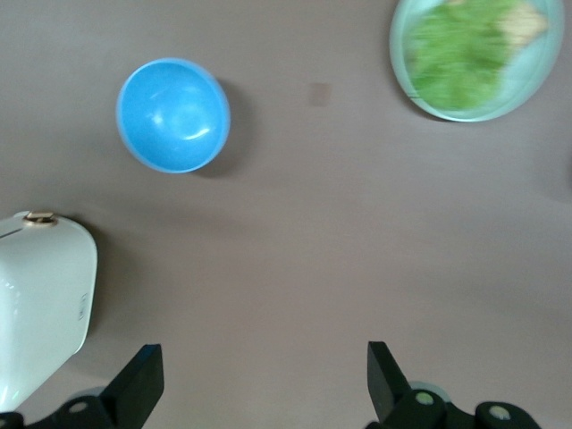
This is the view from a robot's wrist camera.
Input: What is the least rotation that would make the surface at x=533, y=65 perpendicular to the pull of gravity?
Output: 24°
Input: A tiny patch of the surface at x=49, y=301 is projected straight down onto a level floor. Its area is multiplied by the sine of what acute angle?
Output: 1°
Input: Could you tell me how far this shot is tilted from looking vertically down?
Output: 14°
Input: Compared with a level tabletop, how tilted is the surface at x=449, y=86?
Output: 7°
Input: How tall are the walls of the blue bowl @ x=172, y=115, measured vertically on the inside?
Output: 0.048 metres
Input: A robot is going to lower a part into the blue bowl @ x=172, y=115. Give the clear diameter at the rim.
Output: 0.124 metres
